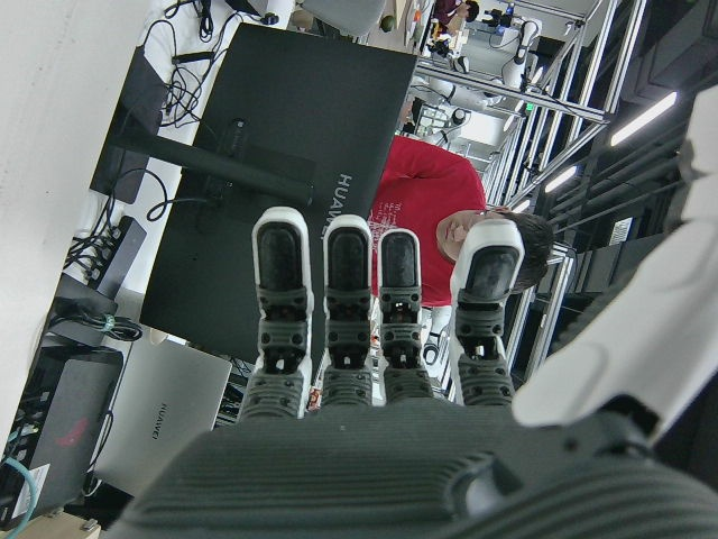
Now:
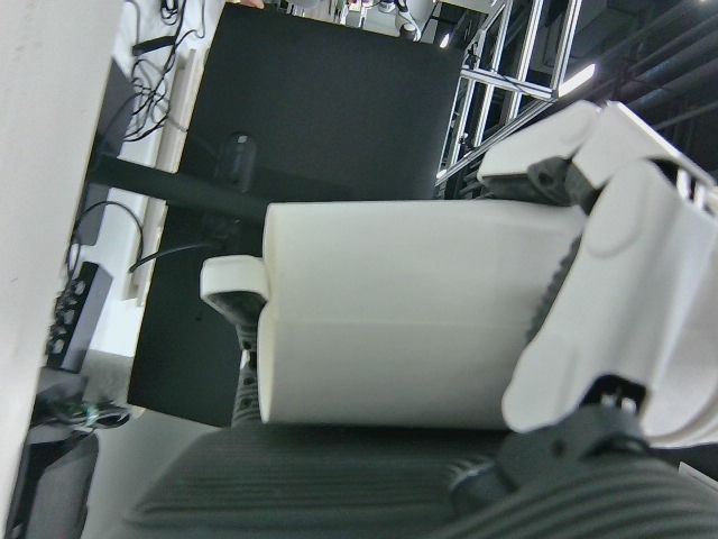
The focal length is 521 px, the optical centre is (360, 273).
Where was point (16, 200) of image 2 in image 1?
[50, 138]
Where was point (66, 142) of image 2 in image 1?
[92, 107]
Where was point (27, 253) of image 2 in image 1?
[58, 176]
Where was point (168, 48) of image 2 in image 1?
[207, 61]
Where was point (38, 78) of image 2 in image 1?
[70, 61]
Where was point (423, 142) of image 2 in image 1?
[377, 128]
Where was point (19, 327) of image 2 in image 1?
[49, 226]
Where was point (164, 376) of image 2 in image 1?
[168, 302]
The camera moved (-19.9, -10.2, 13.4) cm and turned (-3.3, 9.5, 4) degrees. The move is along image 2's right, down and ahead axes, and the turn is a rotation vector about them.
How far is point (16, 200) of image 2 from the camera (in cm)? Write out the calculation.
In image 1: (50, 138)
Lens distortion: small
Without the rotation = (50, 138) rotated by (3.3, -9.5, -4) degrees = (-100, 114)
Disparity in x = -100 - 16 = -116 px
Pixels from centre = -100 - 360 = -460 px
Depth = (focal length · move right - pixels from centre · move ahead) / disparity = (521 · (-19.9) - (-460) · 13.4) / (-116) = (-10367.9 - (-6164)) / (-116) = -4203.9 / (-116) = 36.2 cm
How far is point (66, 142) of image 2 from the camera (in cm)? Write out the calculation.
In image 1: (92, 107)
Lens distortion: small
Without the rotation = (92, 107) rotated by (3.3, -9.5, -4) degrees = (-50, 77)
Disparity in x = -50 - 66 = -116 px
Pixels from centre = -50 - 360 = -410 px
Depth = (focal length · move right - pixels from centre · move ahead) / disparity = (521 · (-19.9) - (-410) · 13.4) / (-116) = (-10367.9 - (-5494)) / (-116) = -4873.9 / (-116) = 42.0 cm
